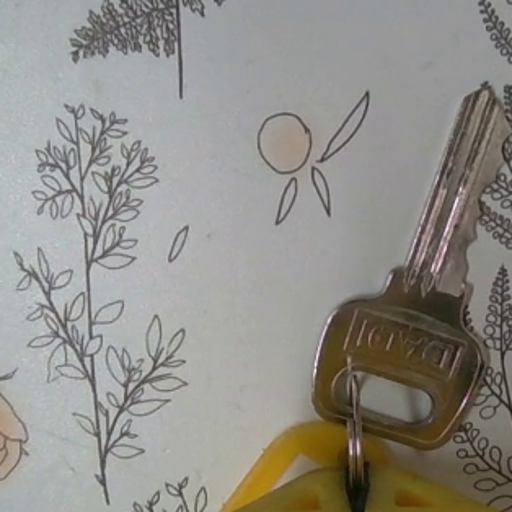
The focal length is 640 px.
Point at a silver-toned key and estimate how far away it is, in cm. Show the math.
Pixel: (421, 308)
Edges: (375, 434), (490, 89)
Apparent span = sqrt((490 - 375)^2 + (434 - 89)^2) = 364 px
True span ≈ 5.4 cm
Distance from the camera = focal length * true span / apparent span = 640 * 5.4 / 364 = 9.5 cm
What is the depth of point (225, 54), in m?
0.090
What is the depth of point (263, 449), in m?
0.098
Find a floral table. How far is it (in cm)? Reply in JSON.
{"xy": [66, 64], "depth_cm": 9.0}
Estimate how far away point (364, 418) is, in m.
0.097
